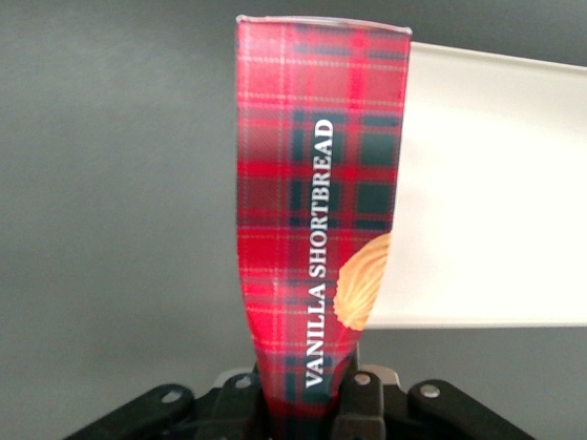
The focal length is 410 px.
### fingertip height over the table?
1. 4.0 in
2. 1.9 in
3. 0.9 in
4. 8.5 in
4

